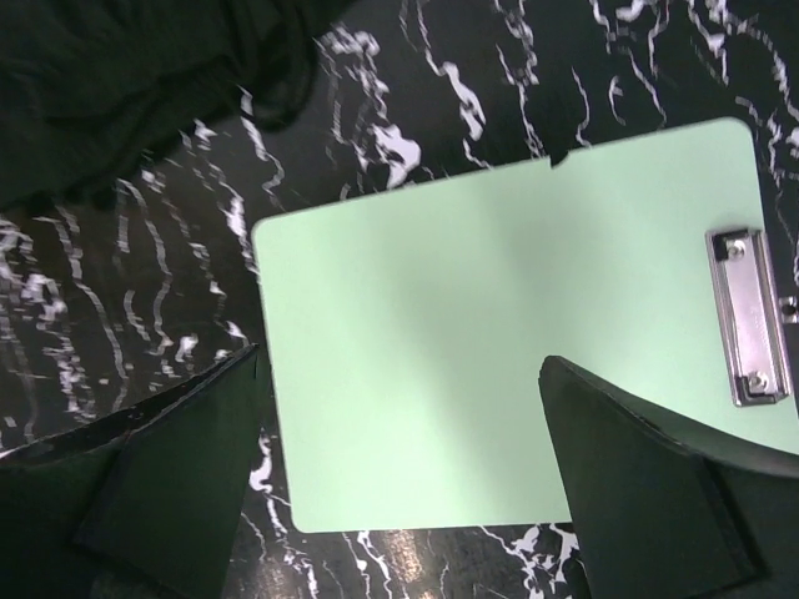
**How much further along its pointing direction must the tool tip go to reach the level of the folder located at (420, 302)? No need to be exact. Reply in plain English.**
Looks like 0.12 m.

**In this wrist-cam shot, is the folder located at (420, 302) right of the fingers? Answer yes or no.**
yes

